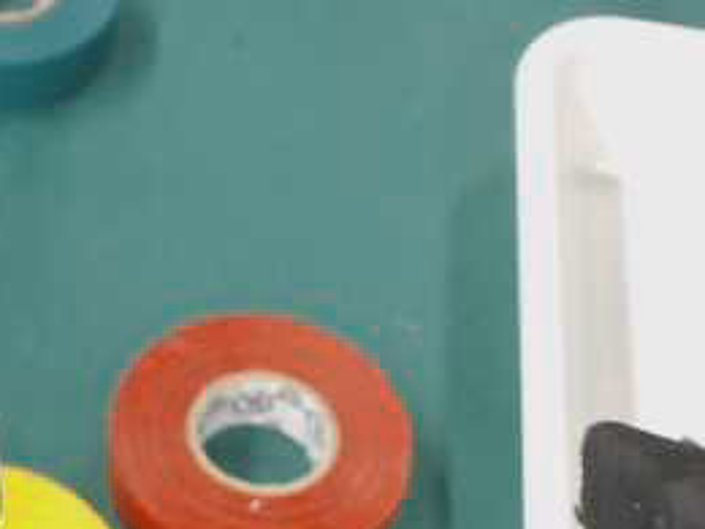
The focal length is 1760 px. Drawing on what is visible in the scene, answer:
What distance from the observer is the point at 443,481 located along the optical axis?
0.431 meters

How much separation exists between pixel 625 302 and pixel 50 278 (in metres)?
0.154

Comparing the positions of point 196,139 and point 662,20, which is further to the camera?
point 662,20

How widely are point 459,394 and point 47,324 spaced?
10.6 centimetres

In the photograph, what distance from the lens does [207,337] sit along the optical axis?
16.82 inches

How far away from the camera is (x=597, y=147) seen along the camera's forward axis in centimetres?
50.3

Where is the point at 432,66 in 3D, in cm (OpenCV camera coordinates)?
(2.4, -5.9, 52.9)

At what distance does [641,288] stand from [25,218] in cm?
16.7

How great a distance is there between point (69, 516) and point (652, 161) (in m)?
0.209

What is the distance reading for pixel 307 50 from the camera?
524mm

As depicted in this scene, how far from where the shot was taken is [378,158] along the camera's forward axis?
50.0 cm

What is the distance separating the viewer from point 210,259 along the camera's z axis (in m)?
0.465

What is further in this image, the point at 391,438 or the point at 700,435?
the point at 700,435

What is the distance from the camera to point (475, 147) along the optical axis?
0.509 m

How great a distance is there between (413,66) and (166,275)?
113mm

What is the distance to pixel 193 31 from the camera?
0.521m

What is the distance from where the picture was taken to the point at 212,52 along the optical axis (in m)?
0.516

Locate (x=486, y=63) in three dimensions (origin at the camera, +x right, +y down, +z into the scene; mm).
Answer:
(40, -60, 533)

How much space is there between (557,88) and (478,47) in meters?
0.061

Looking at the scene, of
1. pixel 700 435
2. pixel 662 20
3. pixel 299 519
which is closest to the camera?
pixel 299 519

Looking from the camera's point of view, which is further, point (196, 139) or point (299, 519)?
point (196, 139)

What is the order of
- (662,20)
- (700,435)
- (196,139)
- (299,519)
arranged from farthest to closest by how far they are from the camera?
(662,20)
(196,139)
(700,435)
(299,519)

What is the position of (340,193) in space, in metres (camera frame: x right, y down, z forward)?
(-0.003, -0.019, 0.488)
